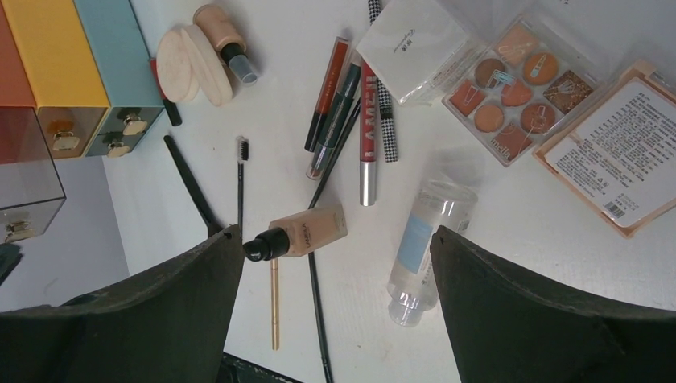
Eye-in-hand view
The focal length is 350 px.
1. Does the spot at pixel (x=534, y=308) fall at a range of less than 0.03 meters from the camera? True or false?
false
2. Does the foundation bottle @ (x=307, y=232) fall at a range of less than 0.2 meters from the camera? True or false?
false
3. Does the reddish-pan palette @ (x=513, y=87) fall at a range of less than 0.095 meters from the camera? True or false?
false
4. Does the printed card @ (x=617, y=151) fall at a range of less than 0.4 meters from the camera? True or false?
true
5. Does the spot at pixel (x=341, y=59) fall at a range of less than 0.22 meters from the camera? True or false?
false
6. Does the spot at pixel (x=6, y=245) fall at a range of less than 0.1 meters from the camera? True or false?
false
